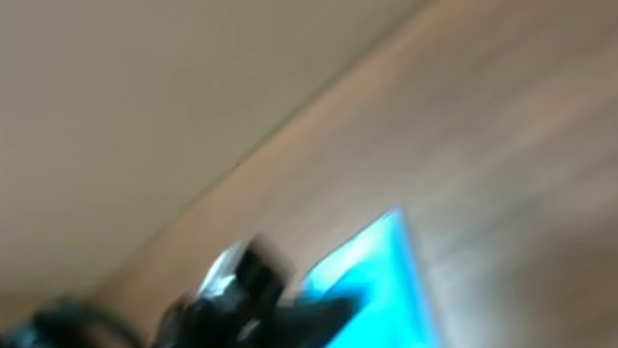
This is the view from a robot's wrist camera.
<question>Which is closer: point 38,285, point 82,116?</question>
<answer>Point 82,116 is closer.</answer>
<question>Which is the far one, point 151,263 or point 332,115?</question>
<answer>Farther: point 151,263</answer>
<question>Estimate the camera's range to point 359,93.</question>
<answer>Roughly 62.1 centimeters from the viewpoint.</answer>
